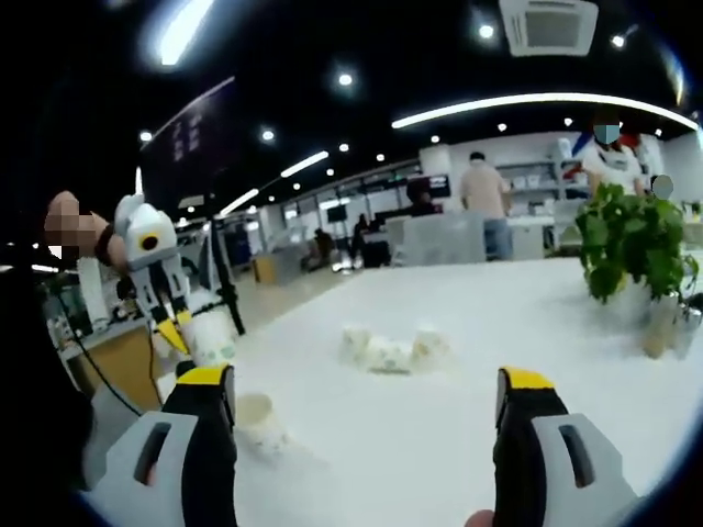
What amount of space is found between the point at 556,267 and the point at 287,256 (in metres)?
5.131

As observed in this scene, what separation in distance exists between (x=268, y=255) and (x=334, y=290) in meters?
4.441

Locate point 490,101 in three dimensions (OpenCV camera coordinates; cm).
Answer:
(176.5, -231.4, 227.3)

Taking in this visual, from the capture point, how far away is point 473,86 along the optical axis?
7.951 feet

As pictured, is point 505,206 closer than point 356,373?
No

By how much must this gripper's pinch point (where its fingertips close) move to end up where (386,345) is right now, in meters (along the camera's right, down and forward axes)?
(0.030, 0.086, 0.279)

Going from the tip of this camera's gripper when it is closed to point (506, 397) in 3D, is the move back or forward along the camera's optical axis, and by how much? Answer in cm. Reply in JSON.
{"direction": "back", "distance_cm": 5.7}

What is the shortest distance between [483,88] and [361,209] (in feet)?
13.407

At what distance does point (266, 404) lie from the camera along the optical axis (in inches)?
9.36

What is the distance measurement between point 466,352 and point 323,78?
3.143 metres

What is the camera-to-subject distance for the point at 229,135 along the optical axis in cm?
53.2

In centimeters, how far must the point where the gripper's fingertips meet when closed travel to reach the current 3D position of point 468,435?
23.0

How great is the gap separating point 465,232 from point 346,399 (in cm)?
99.9

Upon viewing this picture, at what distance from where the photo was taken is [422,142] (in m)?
4.654

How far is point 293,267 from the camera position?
5257mm

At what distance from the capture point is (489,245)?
2.156 meters

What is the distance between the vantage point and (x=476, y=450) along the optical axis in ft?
0.640

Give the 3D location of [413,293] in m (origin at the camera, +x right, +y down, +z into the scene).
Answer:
(0.181, 0.095, 0.830)

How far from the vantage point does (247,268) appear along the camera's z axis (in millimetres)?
5515

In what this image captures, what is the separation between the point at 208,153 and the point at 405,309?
0.805 metres

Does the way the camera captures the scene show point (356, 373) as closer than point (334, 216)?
Yes

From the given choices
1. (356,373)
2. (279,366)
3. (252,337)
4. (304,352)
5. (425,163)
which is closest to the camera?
(356,373)

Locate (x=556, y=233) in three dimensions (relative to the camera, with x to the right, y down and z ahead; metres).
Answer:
(2.159, -0.384, 1.936)

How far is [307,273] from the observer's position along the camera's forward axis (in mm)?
5493

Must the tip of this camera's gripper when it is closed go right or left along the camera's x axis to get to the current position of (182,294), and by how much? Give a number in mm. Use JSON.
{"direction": "left", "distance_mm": 232}

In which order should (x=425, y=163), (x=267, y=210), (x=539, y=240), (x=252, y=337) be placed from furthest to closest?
(x=267, y=210) → (x=425, y=163) → (x=539, y=240) → (x=252, y=337)

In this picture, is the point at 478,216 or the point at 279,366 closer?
the point at 279,366
